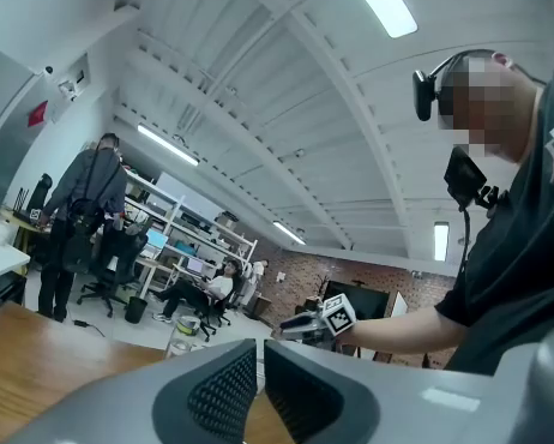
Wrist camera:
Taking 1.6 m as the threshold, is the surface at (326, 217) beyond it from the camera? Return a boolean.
True

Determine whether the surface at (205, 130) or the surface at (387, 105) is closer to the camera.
surface at (387, 105)

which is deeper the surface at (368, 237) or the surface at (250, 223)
surface at (250, 223)

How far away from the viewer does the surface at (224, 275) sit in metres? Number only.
2.60

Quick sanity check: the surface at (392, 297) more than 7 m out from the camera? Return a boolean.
False

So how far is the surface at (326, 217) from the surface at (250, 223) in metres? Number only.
1.93

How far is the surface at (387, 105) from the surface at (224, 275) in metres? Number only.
2.87

